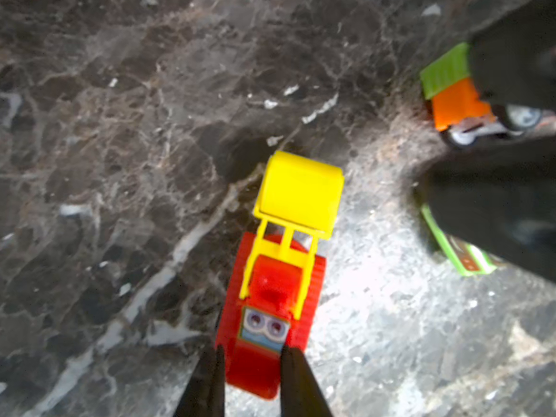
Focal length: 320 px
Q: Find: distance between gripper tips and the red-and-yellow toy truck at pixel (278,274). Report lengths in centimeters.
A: 2.5
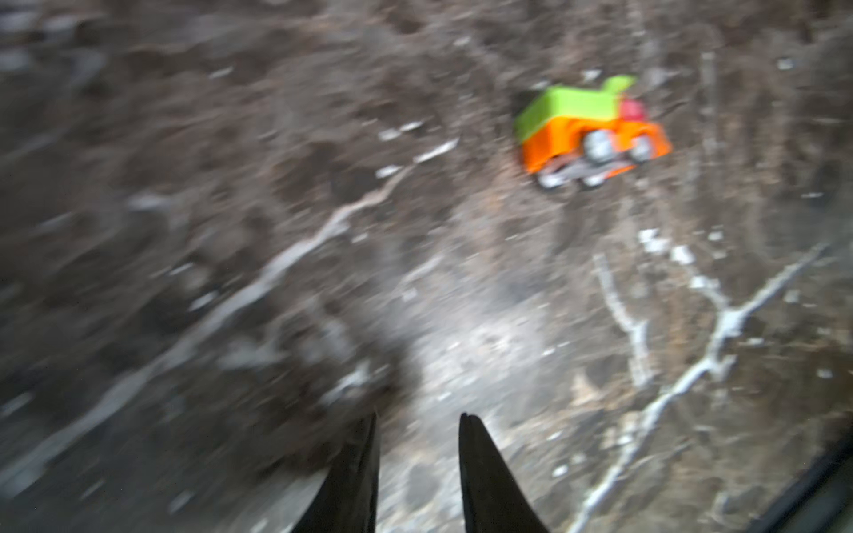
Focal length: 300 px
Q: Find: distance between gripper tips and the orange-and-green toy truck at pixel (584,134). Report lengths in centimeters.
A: 11.2
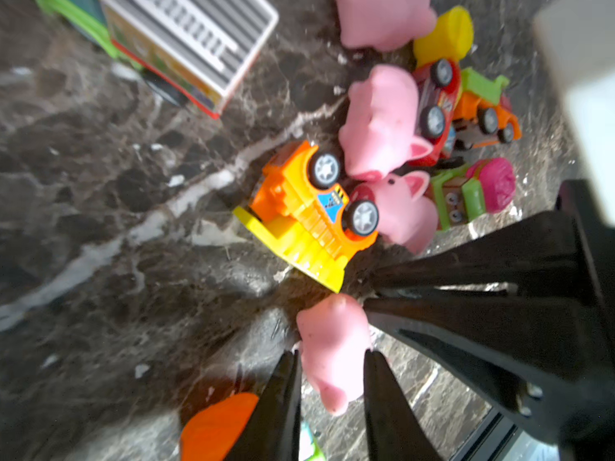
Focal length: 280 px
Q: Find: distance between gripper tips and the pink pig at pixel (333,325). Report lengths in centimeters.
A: 1.5
